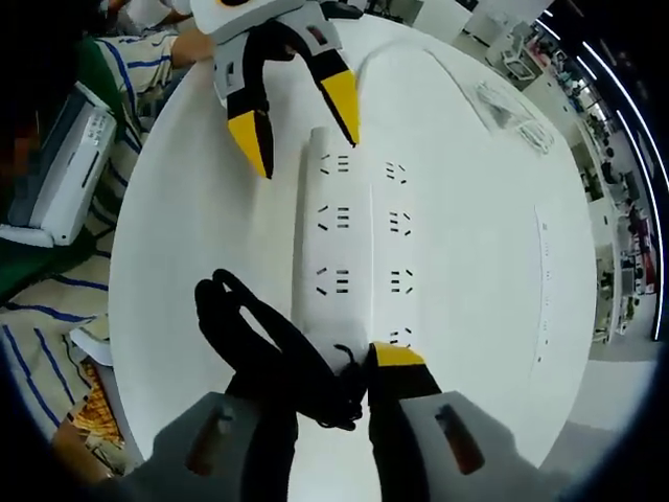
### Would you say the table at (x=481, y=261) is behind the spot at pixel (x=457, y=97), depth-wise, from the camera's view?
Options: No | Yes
No

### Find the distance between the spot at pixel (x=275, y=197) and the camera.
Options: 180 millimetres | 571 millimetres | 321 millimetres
180 millimetres

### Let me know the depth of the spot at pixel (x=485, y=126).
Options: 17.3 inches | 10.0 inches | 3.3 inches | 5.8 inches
10.0 inches

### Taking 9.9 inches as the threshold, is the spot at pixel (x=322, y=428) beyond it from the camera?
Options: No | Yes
No

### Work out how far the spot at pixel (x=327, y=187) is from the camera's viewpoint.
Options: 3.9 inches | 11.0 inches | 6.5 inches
6.5 inches

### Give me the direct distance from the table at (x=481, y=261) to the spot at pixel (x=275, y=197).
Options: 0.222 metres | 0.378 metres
0.222 metres

